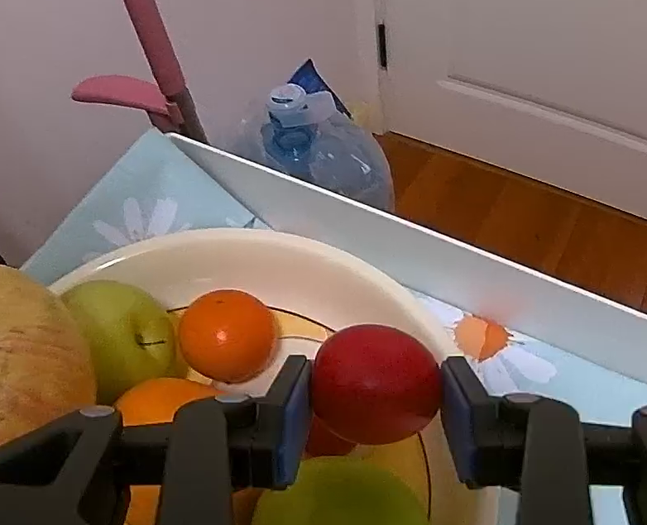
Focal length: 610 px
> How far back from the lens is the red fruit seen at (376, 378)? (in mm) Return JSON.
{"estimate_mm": 131}
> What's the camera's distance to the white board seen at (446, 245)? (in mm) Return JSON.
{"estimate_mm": 230}
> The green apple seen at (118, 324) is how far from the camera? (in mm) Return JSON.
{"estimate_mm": 203}
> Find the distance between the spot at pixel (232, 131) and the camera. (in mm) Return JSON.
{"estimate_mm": 1084}
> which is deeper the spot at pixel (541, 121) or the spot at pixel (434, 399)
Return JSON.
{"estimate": "spot at pixel (541, 121)"}
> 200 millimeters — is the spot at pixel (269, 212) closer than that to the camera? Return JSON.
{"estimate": false}
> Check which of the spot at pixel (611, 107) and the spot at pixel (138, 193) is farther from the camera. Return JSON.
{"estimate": "spot at pixel (611, 107)"}
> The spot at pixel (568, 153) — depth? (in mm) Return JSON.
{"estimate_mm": 1207}
